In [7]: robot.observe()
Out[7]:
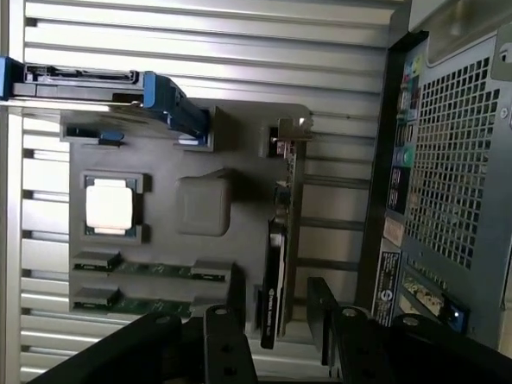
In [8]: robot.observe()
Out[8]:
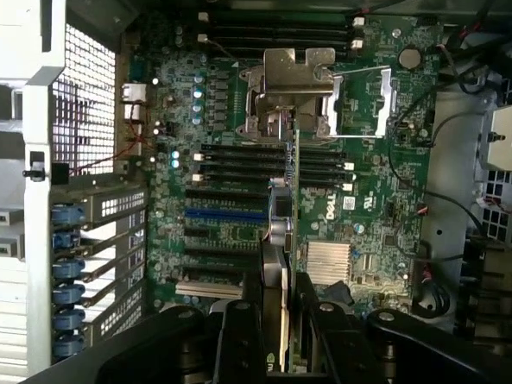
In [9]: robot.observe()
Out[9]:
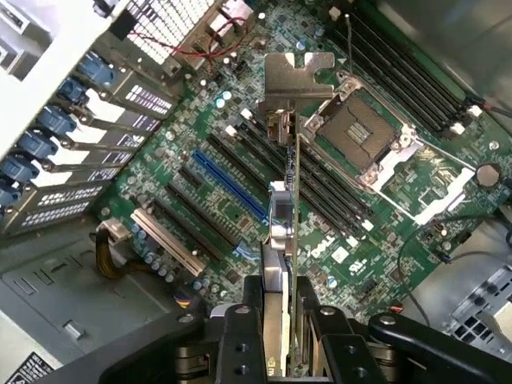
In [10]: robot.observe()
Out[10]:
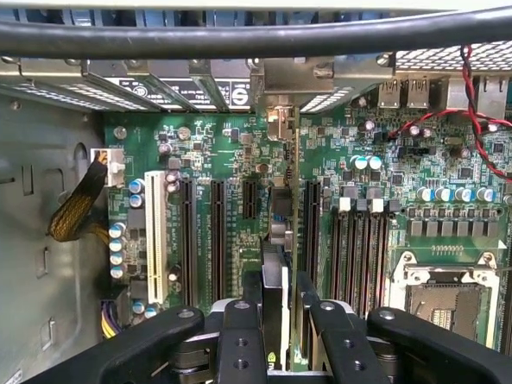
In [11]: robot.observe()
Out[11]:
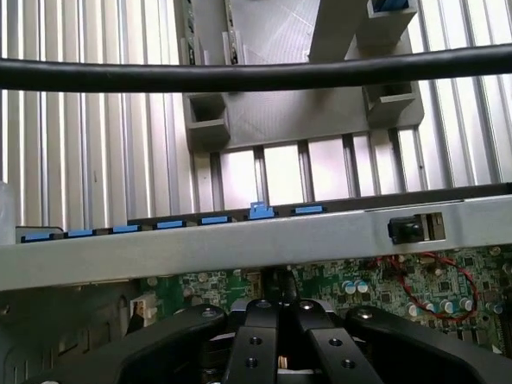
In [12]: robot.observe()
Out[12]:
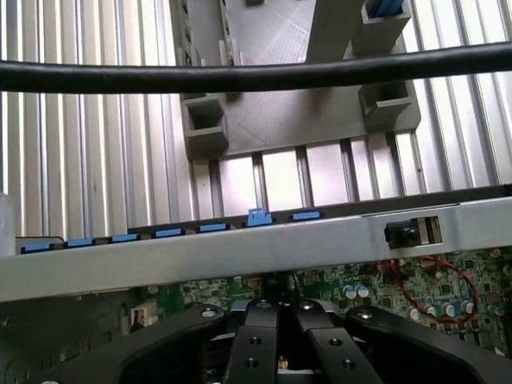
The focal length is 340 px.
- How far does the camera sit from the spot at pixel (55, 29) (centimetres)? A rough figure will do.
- 33 cm.
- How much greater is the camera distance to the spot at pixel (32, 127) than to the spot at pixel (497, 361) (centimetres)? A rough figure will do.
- 24 cm.
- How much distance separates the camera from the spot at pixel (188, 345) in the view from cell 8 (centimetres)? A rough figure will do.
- 10 cm.
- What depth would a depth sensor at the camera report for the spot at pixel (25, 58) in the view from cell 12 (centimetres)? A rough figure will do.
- 33 cm.
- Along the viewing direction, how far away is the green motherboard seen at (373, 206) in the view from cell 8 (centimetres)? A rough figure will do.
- 34 cm.
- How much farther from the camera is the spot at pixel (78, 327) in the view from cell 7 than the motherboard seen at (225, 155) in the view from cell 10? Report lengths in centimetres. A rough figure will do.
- 11 cm.
